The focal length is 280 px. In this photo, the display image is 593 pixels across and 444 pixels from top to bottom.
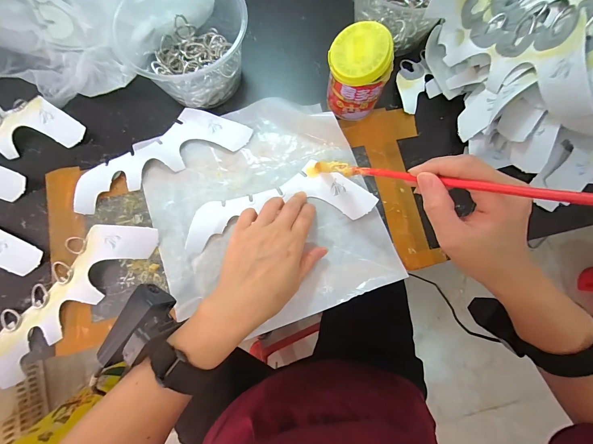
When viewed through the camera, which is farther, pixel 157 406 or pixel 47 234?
pixel 47 234

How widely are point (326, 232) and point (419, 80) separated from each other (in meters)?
0.24

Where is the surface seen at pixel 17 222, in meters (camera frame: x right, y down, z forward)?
(-0.339, 0.000, 0.340)

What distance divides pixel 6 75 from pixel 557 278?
1571 mm

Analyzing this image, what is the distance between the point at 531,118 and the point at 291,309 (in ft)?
1.06

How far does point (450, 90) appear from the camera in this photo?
0.36 meters

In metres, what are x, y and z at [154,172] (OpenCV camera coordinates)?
(-0.177, -0.062, 0.347)

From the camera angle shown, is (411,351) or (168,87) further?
(411,351)

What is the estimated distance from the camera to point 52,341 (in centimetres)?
30.9

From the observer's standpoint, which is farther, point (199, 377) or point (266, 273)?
point (199, 377)

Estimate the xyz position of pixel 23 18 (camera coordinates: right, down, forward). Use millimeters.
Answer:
(-334, -250, 342)

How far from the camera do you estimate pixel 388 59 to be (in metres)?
0.28

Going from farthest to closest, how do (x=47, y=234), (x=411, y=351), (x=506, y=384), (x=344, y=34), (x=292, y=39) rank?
(x=506, y=384) → (x=411, y=351) → (x=292, y=39) → (x=47, y=234) → (x=344, y=34)

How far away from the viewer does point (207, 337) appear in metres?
0.23

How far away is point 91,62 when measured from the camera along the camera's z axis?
357 mm

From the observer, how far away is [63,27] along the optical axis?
0.36 m

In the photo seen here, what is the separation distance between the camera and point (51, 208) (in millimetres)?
344

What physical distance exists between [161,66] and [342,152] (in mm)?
257

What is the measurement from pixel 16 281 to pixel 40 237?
0.183 feet

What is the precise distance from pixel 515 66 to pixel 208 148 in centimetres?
35.7

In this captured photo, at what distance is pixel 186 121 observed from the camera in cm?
36.1

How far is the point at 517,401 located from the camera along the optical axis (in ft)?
3.03

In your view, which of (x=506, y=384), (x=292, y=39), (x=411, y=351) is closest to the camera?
(x=292, y=39)
